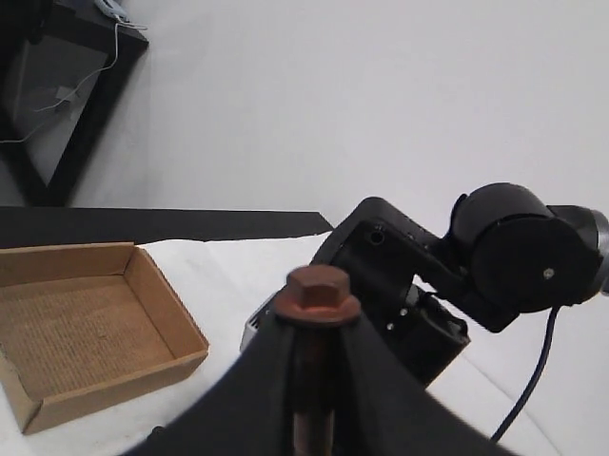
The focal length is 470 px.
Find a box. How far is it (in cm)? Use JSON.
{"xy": [98, 332], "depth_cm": 44.5}
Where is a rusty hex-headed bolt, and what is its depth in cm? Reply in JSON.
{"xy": [316, 298], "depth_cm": 10.0}
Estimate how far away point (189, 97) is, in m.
1.197
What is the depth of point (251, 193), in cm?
108.8
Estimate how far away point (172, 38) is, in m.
1.228
